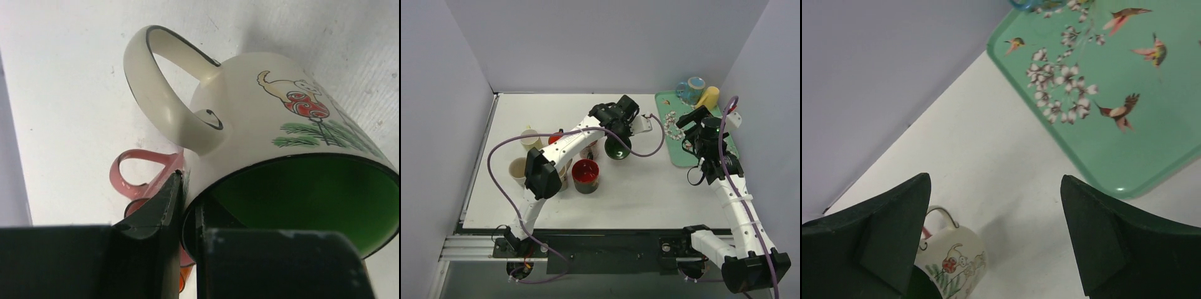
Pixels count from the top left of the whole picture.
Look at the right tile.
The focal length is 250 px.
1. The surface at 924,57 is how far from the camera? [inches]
About 21.6 inches.
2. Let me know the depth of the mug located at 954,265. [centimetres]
About 33.1 centimetres.
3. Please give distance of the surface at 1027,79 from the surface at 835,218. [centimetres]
About 45.4 centimetres.
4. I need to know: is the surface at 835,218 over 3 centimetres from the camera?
Yes.
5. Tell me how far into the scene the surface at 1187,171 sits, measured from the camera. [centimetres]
About 31.7 centimetres.
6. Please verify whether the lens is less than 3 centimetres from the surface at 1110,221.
No.
